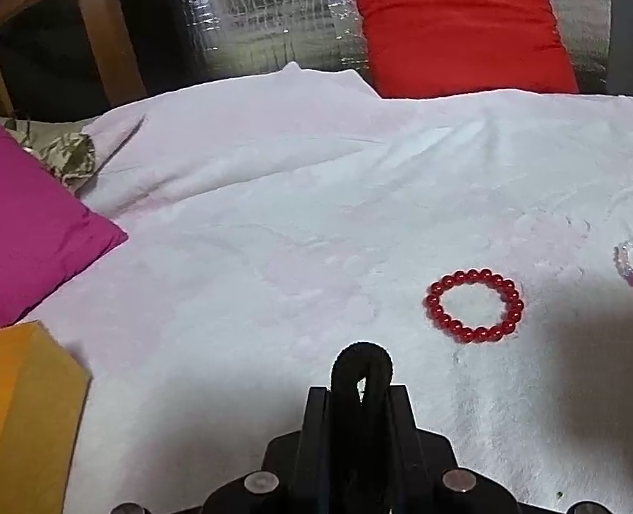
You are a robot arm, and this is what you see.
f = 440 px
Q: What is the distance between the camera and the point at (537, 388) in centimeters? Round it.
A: The depth at the point at (537, 388) is 21 centimetres.
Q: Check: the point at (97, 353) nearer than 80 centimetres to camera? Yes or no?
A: Yes
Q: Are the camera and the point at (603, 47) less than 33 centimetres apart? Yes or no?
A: No
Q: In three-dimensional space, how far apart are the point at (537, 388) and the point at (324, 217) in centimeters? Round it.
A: Going straight from the point at (537, 388) to the point at (324, 217) covers 24 centimetres.
